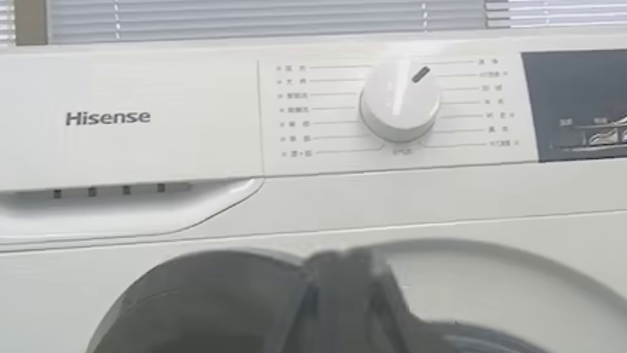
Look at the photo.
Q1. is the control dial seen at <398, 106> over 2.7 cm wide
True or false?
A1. true

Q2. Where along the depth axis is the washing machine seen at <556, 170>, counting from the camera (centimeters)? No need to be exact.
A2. 49 cm

